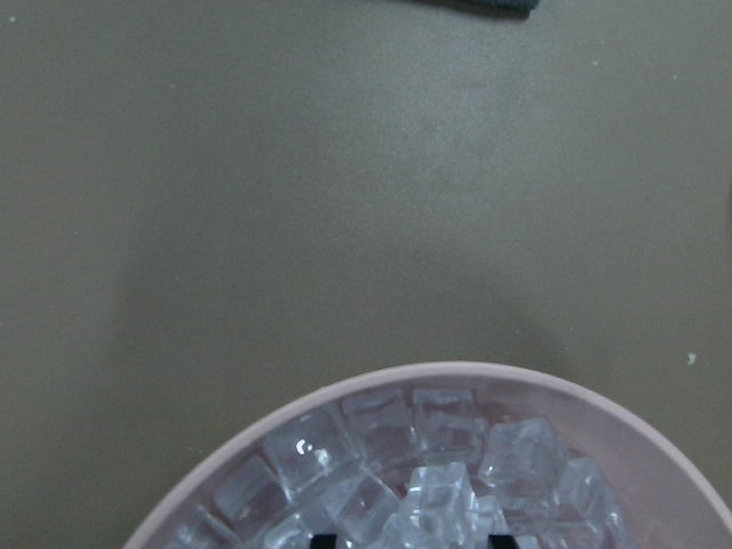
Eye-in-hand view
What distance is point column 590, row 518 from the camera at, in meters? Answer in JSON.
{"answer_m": 0.183}

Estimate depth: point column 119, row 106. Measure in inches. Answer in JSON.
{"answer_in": 9.0}

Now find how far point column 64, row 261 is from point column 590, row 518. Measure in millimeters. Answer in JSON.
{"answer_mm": 225}

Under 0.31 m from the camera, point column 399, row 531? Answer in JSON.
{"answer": true}

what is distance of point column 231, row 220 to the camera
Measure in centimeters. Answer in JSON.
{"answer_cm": 23.3}

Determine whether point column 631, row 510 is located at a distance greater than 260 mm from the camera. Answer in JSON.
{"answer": false}

